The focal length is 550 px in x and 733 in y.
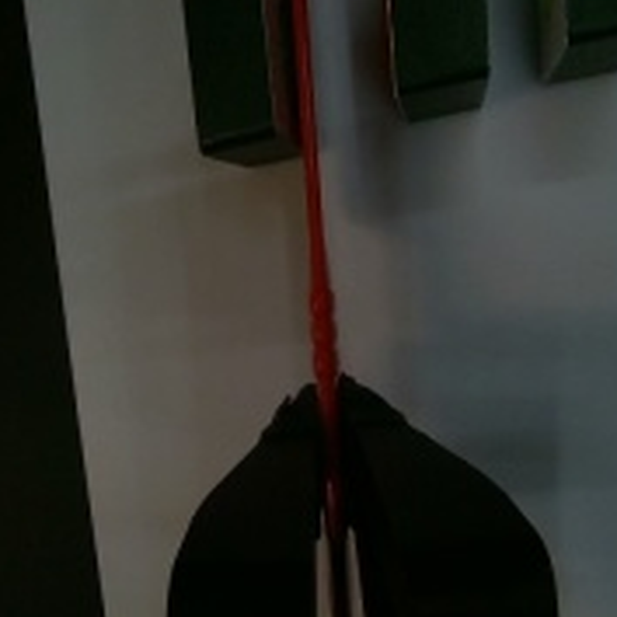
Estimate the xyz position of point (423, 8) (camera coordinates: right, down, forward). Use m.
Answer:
(0.025, -0.049, 0.122)

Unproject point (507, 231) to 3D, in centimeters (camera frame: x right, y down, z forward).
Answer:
(5.8, -1.7, 16.1)

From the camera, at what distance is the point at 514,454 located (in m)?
0.16

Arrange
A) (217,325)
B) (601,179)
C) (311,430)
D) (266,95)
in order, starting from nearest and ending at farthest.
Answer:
(311,430) < (266,95) < (601,179) < (217,325)

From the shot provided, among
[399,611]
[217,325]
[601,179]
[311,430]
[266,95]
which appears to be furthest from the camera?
[217,325]

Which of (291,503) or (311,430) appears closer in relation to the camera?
(291,503)

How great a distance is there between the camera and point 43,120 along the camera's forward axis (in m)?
0.20

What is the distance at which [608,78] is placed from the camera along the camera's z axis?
151 millimetres

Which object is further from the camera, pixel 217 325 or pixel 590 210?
pixel 217 325

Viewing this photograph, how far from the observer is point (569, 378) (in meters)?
0.16

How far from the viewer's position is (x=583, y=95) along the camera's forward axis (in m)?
0.15

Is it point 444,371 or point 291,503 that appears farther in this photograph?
point 444,371

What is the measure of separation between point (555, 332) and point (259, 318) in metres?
0.09

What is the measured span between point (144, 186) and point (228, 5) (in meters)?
0.07

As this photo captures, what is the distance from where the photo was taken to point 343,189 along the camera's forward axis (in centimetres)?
17.3

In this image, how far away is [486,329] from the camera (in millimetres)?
164

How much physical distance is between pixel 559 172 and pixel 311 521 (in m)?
0.12

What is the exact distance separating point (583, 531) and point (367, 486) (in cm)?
10.2

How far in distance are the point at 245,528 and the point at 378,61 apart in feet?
0.40

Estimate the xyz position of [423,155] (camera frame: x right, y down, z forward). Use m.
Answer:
(0.034, -0.034, 0.166)

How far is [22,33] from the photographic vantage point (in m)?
0.20

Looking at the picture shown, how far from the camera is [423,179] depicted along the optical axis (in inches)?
6.55
